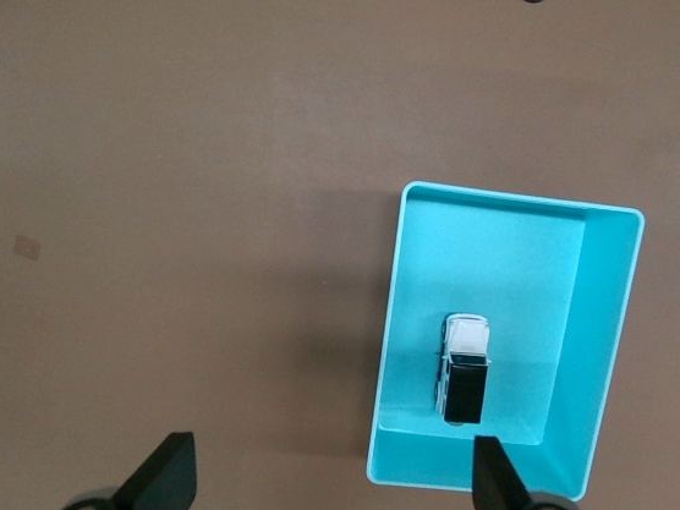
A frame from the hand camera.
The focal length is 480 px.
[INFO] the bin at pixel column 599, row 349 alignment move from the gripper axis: 260mm to the right / 58mm down
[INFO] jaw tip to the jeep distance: 387mm
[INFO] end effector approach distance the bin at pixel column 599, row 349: 333mm
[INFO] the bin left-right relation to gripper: right
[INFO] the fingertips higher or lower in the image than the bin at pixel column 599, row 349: lower
